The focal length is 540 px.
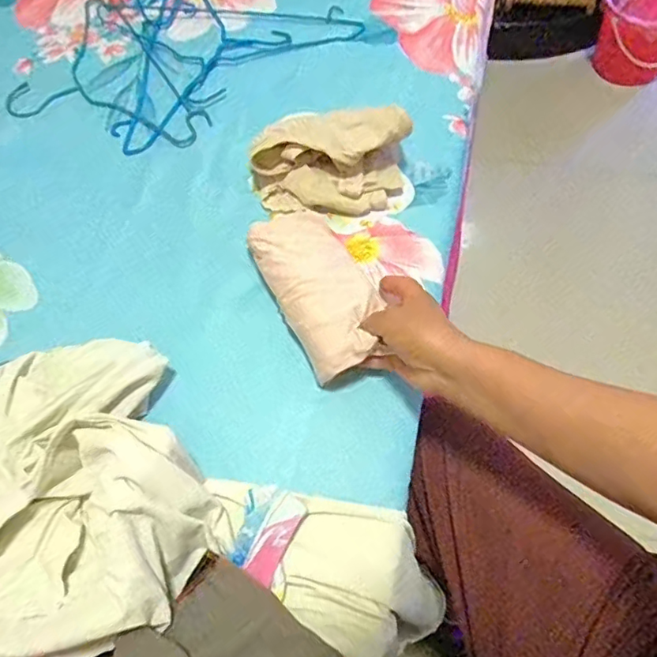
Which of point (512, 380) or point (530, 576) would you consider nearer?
point (512, 380)

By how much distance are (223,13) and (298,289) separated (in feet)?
1.761

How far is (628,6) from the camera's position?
125.6 cm

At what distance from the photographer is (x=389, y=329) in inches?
17.36

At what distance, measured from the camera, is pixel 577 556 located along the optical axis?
437 mm

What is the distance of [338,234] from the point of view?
1.899ft

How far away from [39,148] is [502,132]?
1314 mm

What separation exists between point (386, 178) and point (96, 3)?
0.576m

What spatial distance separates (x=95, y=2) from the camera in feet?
2.689

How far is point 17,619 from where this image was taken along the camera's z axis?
396 millimetres

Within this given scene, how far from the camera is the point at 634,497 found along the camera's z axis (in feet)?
1.127

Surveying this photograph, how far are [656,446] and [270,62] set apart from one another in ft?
2.142

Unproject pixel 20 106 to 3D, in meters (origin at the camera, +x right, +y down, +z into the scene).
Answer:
(-0.408, -0.295, 0.718)

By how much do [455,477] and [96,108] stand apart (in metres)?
0.630

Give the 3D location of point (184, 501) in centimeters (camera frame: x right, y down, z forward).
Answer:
(-10.6, 12.8, 39.9)

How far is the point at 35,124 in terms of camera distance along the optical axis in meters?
0.699

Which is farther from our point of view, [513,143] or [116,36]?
[513,143]

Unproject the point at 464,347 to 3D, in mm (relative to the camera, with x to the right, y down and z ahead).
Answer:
(103, 15, 410)

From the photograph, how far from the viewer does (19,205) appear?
0.633 m

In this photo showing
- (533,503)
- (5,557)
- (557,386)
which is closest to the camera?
(557,386)

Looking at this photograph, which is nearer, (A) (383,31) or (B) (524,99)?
(A) (383,31)

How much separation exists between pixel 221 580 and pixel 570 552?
0.917 feet

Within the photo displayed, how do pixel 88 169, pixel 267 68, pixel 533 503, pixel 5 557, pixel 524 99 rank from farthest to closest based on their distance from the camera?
1. pixel 524 99
2. pixel 267 68
3. pixel 88 169
4. pixel 533 503
5. pixel 5 557
